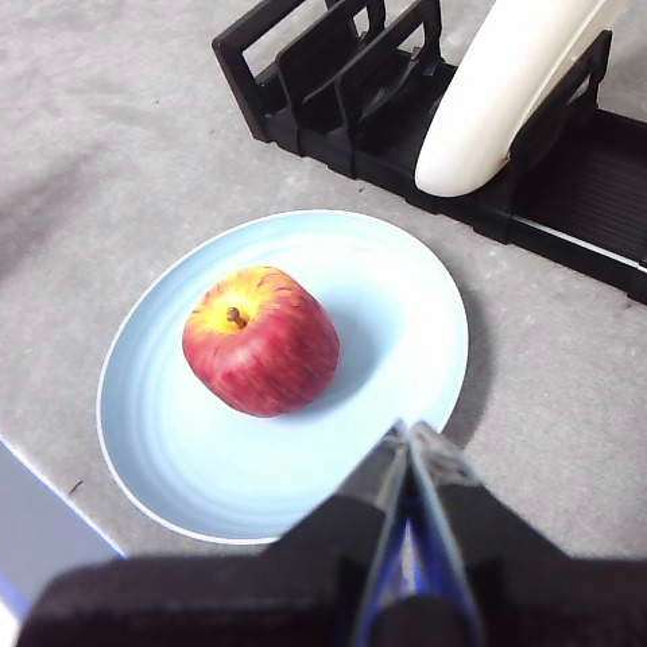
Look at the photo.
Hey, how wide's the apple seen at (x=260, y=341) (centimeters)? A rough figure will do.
The apple seen at (x=260, y=341): about 8 cm.
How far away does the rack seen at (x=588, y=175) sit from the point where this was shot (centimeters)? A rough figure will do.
38 cm from the camera.
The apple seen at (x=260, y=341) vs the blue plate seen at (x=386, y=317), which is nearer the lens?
Should be the apple.
